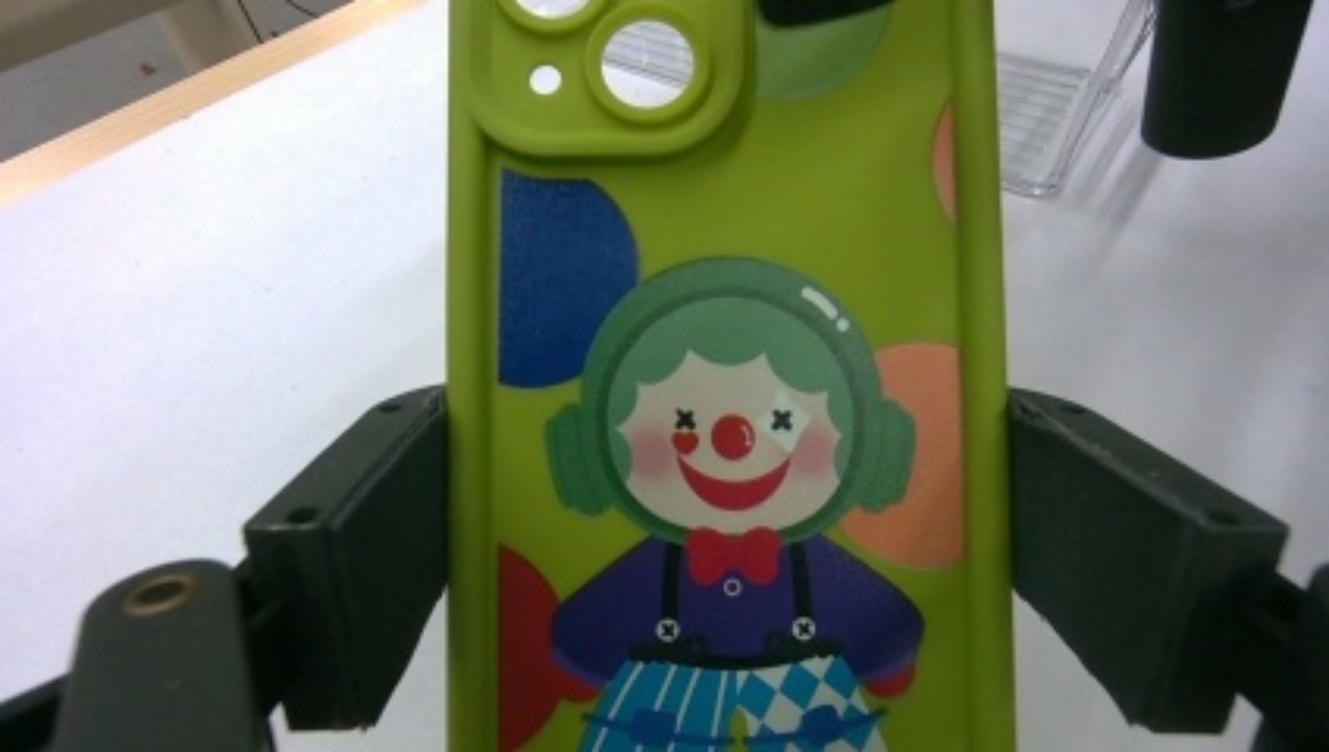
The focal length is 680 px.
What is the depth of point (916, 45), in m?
0.085
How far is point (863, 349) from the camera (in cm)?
8.4
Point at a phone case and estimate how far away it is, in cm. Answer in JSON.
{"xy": [725, 368], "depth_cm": 8.3}
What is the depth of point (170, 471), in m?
0.204
